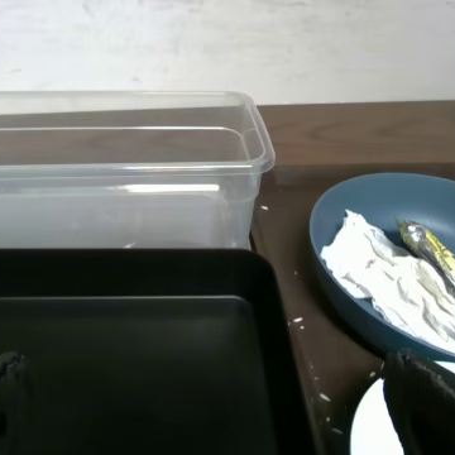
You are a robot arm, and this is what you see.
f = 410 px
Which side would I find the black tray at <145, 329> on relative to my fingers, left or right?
left
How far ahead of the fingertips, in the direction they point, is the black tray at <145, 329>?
0.15 m
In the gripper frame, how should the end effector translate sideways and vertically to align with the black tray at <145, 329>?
0.04 m left and 0.12 m down
